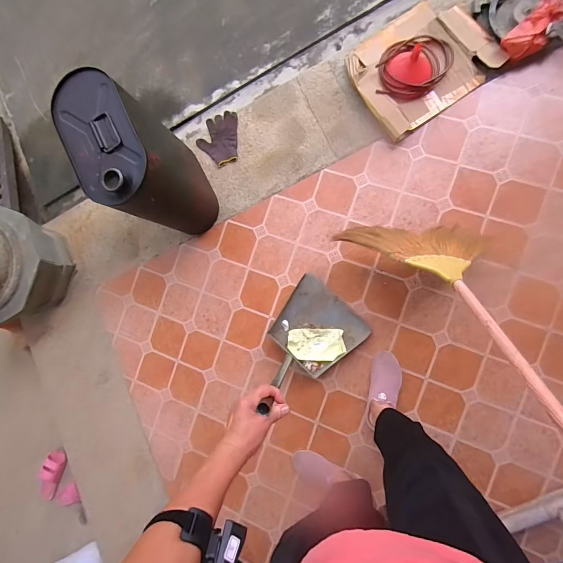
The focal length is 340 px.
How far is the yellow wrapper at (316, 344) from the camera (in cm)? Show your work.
Edge pixels: (286, 345), (345, 345)
Real span ≈ 19.6 cm
Span in the image = 345 − 286 = 59 px
Distance from the camera = focal length × real span / span in the image = 340 × 19.6 / 59 = 112.9 cm
